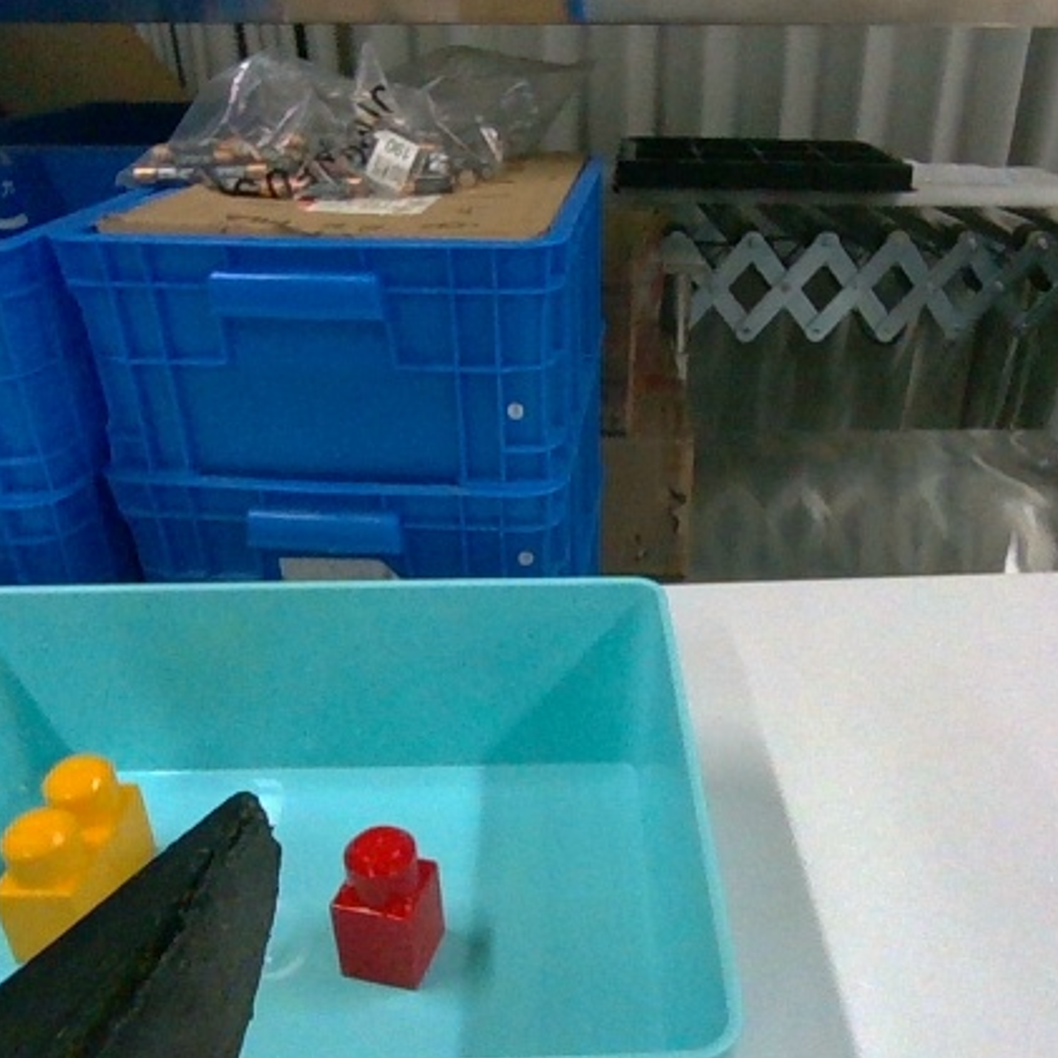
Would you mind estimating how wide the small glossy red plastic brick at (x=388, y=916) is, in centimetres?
approx. 4.1 cm
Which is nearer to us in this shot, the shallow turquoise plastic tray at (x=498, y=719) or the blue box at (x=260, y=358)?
the shallow turquoise plastic tray
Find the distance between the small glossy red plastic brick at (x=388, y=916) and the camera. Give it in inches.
approx. 14.2 in
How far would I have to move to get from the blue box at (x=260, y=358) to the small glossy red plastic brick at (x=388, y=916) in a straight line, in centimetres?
approx. 40.0 cm
